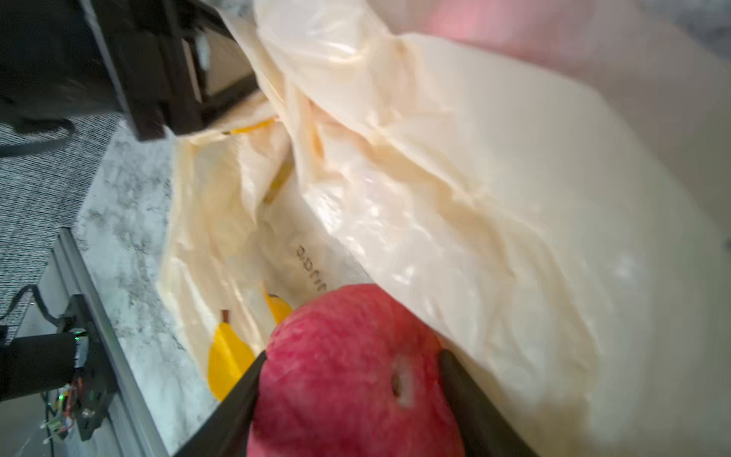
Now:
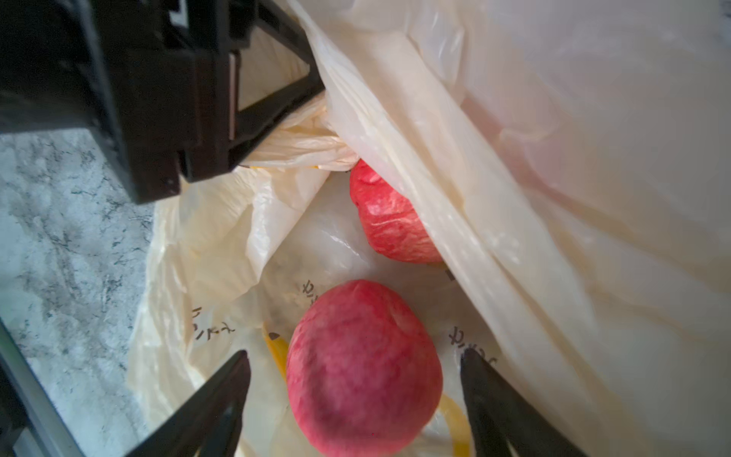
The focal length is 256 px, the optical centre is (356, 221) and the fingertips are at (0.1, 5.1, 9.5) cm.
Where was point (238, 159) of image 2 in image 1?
[210, 118]
